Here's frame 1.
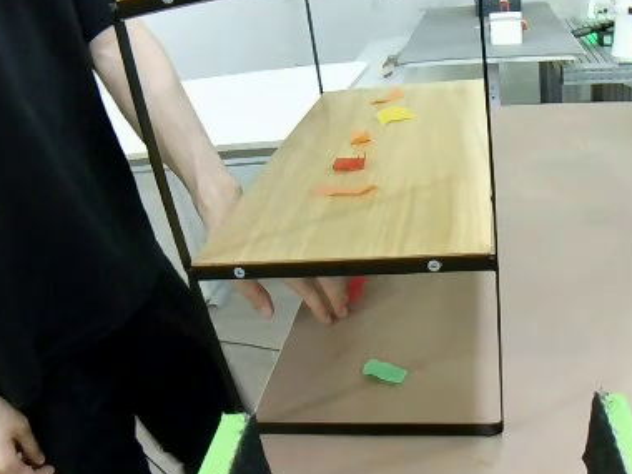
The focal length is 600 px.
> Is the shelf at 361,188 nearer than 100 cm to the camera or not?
Yes
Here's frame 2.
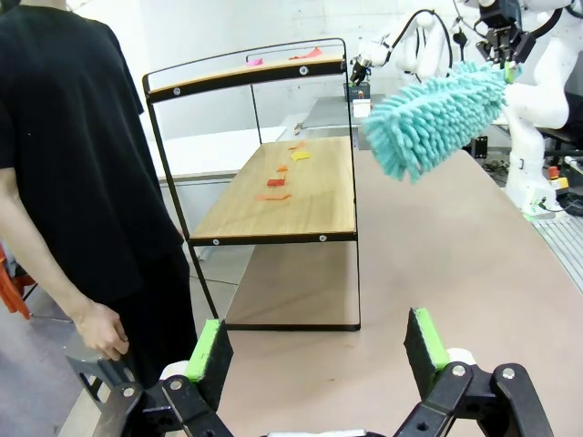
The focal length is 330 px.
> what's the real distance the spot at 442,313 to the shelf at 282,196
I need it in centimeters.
28.6 cm
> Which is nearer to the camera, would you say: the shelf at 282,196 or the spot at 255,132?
The shelf at 282,196
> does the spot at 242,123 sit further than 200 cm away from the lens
Yes
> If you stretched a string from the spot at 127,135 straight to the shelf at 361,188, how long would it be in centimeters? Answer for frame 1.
100.1 cm
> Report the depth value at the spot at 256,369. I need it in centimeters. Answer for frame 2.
39.5 cm
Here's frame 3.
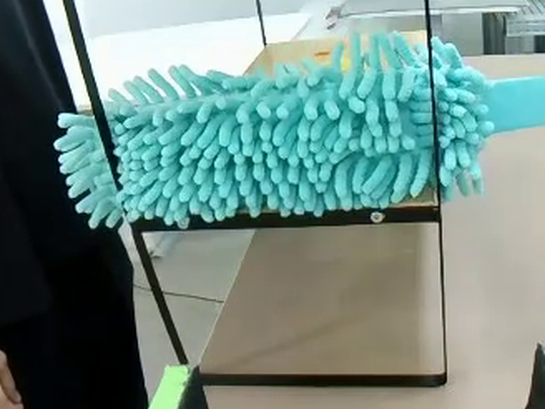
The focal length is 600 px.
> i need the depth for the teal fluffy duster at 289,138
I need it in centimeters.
34.3 cm
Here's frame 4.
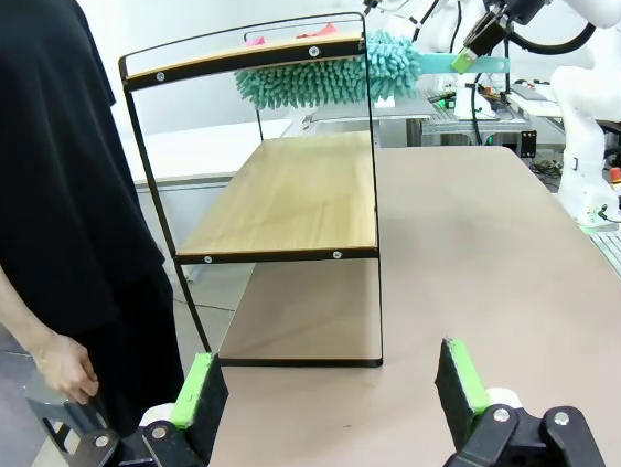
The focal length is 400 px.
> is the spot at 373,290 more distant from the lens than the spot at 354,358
Yes
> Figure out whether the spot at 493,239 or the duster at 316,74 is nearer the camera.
The duster at 316,74
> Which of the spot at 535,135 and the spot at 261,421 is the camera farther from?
The spot at 535,135
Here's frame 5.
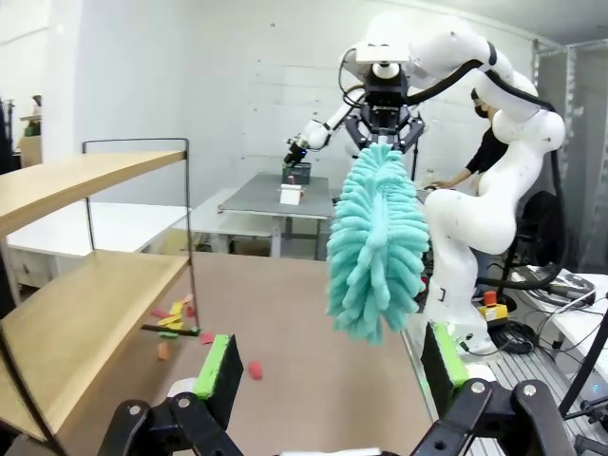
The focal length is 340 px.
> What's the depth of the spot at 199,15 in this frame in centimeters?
285.6 cm
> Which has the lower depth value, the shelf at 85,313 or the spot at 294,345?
The shelf at 85,313
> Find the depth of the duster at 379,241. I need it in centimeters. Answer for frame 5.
19.9 cm
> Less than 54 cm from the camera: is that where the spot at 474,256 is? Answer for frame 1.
Yes
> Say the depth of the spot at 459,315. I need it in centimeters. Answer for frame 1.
55.8 cm
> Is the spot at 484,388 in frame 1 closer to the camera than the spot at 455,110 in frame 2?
No
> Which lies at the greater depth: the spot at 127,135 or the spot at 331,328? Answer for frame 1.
The spot at 127,135
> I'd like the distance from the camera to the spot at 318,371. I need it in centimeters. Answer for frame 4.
43.7 cm
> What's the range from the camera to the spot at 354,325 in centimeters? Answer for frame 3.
50.5 cm
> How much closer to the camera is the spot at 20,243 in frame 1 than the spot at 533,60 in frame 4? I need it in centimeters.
245.7 cm
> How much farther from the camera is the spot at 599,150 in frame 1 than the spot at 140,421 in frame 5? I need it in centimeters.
75.1 cm
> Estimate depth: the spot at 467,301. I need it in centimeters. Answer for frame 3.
50.2 cm
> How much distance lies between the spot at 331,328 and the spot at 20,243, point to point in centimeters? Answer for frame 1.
32.1 cm
